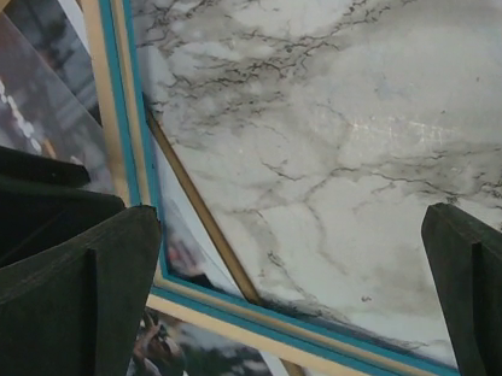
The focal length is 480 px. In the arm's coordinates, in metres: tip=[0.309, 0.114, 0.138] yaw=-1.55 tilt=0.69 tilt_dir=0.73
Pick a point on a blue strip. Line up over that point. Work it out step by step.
Blue strip: at (333, 354)
Where the gripper would land: (410, 114)
Offset right in the image ≈ -0.040 m
Offset up in the image ≈ -0.175 m
Image right, in the arm's axes = (cos(yaw), sin(yaw)) = (cos(-1.55), sin(-1.55)) = (0.021, -1.000)
Image up, in the arm's axes = (-sin(yaw), cos(yaw)) = (1.000, 0.021)
Move = offset right × image right + offset up × image up = -0.040 × (0.021, -1.000) + (-0.175) × (1.000, 0.021) = (-0.176, 0.036) m
Goal = tip + move = (0.309, 0.114) + (-0.176, 0.036) = (0.133, 0.150) m
Length of the move = √((-0.176)² + 0.036²) = 0.180 m
Lined up before the move (within 0.02 m)? 0.180 ≥ 0.02, so no
